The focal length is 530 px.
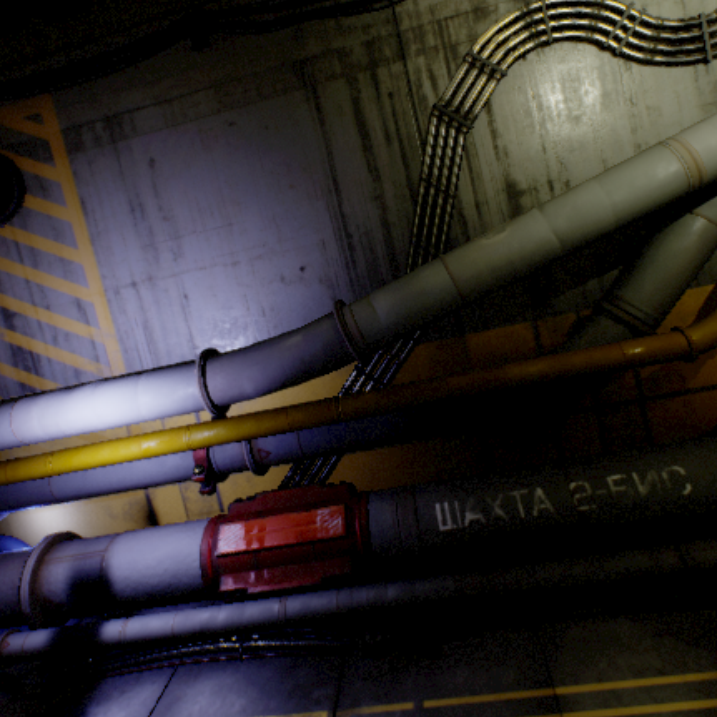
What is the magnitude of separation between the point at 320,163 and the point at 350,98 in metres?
0.74

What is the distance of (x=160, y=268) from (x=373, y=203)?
8.33 feet

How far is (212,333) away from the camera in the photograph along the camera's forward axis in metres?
6.08

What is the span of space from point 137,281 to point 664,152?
540cm

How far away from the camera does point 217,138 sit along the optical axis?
5563 millimetres

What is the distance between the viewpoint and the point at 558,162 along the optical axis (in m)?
5.23

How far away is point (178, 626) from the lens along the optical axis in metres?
4.95

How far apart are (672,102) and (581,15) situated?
1232 mm

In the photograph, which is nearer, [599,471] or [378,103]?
[599,471]

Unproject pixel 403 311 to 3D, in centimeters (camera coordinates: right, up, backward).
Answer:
(38, 42, -453)

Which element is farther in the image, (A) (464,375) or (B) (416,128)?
(B) (416,128)

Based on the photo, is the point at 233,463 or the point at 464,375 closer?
the point at 464,375

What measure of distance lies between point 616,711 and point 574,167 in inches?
175

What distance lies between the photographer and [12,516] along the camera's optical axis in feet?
22.8

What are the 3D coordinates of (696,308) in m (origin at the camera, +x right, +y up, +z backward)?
(3.41, 0.53, -5.41)

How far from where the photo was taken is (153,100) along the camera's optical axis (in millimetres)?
5545

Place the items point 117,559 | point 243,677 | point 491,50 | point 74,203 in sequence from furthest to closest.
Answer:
point 74,203
point 117,559
point 491,50
point 243,677

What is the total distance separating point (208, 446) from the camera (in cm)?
524

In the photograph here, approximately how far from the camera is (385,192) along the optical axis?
549cm

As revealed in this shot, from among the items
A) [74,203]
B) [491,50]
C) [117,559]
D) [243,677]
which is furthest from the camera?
[74,203]

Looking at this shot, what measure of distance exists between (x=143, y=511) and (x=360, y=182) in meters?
4.70

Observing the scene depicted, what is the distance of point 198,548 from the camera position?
5.33 m

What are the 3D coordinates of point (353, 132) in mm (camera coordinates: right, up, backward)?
(-58, 2403, -5386)
